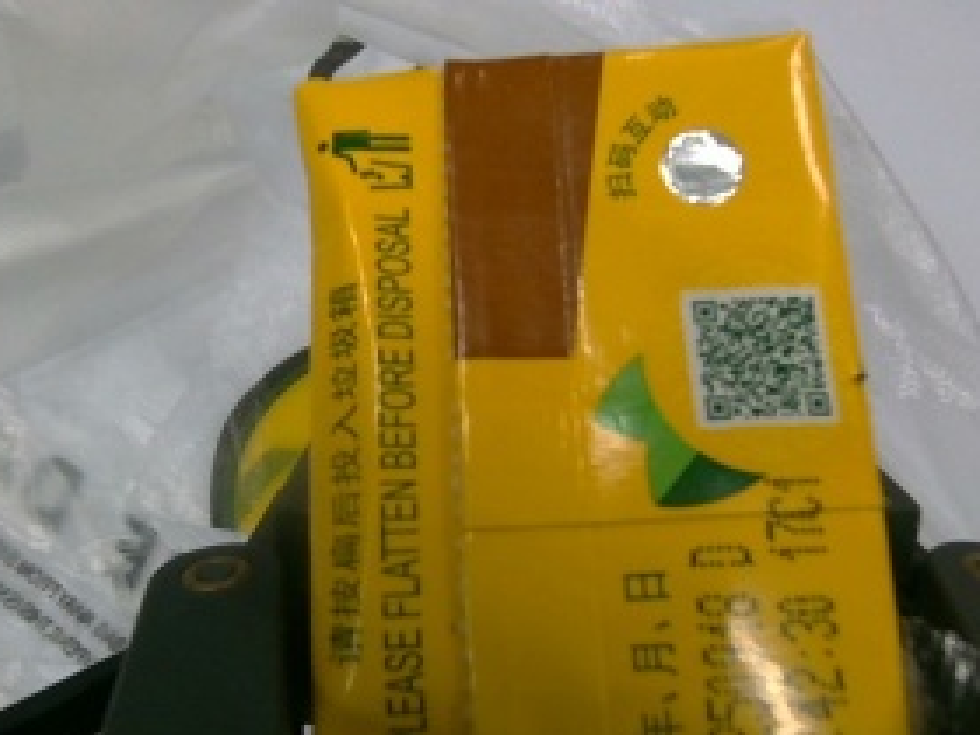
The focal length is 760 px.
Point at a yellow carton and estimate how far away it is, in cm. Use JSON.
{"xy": [610, 663], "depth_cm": 6.5}
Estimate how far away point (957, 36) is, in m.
0.21
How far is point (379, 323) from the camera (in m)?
0.07
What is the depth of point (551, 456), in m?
0.07
